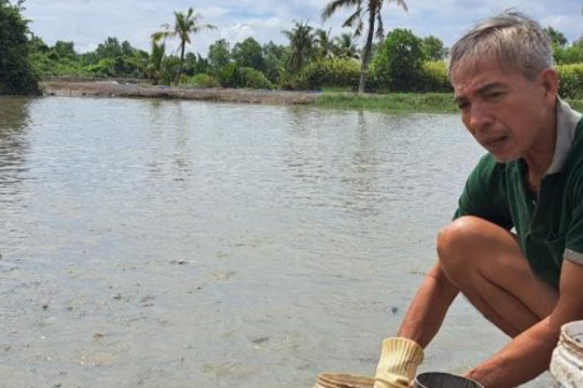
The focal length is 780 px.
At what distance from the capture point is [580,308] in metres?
1.88

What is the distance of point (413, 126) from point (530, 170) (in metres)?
20.2

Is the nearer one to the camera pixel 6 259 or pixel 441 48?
pixel 6 259

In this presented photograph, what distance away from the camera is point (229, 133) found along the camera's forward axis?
1678 centimetres

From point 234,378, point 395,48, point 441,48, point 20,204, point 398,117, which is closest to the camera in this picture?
point 234,378

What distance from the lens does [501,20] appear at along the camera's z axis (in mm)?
1939

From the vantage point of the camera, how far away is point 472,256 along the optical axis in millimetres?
2386

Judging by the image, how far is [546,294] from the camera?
2.27 meters

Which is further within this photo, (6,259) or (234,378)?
(6,259)

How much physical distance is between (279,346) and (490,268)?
1464 millimetres

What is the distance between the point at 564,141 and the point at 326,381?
33.1 inches

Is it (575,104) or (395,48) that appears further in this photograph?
(395,48)

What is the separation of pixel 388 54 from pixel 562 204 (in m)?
41.7

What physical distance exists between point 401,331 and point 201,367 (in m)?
1.23

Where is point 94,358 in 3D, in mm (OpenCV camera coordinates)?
(-833, 694, 3340)

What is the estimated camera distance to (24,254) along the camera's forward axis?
5069 mm

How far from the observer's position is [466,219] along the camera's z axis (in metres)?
2.41

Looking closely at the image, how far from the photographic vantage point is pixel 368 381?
201 centimetres

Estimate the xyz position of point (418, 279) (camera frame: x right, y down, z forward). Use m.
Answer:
(0.81, 0.54, 5.02)

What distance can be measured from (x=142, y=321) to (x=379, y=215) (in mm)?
3695

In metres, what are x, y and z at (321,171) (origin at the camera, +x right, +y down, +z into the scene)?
(0.40, -0.31, 10.45)

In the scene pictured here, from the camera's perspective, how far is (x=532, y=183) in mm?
2146

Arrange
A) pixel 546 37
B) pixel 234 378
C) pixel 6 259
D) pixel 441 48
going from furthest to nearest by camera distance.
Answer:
pixel 441 48
pixel 6 259
pixel 234 378
pixel 546 37
